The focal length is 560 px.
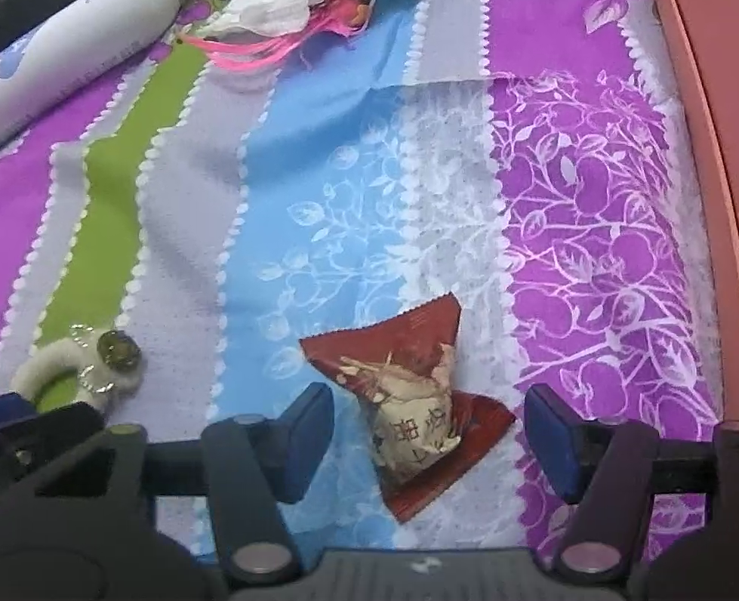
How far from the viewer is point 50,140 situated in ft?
1.060

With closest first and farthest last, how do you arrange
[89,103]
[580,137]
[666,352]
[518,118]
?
1. [666,352]
2. [580,137]
3. [518,118]
4. [89,103]

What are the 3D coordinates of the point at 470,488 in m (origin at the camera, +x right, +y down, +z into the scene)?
(0.032, 0.062, 0.174)

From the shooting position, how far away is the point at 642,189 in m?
0.186

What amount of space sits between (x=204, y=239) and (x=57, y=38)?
0.216 meters

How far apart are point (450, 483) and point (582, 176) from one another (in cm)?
12.4

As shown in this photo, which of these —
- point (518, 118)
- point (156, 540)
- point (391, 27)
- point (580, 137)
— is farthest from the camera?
point (391, 27)

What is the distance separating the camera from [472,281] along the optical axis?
0.684 ft

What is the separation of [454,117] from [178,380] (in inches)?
6.50

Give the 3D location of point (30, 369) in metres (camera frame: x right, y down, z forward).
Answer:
(-0.157, 0.034, 0.224)

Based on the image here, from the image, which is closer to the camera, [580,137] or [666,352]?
[666,352]

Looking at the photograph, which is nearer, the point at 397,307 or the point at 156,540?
the point at 156,540

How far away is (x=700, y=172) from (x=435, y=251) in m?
0.115

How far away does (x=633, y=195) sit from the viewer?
7.27 inches

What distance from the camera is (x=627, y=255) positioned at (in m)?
0.178

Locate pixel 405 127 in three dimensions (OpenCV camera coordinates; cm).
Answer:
(1.6, -7.9, 24.9)

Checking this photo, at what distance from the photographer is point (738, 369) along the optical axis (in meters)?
0.147

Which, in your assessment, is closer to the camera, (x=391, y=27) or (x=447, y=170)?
(x=447, y=170)

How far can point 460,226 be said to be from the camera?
22.1 cm

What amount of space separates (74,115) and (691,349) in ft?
1.257

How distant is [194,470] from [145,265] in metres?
0.186

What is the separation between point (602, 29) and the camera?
26.0 centimetres

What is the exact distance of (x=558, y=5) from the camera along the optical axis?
28.1 centimetres
